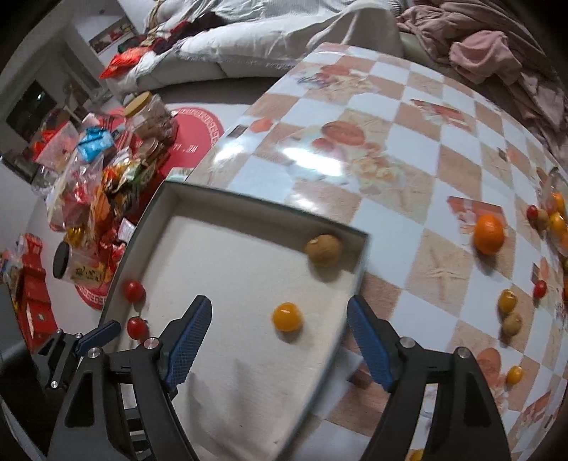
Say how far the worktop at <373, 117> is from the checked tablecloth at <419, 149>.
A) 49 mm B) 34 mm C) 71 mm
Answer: C)
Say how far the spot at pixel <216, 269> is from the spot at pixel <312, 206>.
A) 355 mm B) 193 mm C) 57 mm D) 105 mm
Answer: D)
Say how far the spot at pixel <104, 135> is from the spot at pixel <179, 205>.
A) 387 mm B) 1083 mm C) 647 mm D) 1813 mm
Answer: C)
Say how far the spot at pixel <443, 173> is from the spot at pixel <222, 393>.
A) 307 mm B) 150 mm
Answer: A)
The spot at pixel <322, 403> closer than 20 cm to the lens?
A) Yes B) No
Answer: A)
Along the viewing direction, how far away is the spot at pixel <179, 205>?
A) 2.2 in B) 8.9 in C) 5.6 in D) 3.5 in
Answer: B)
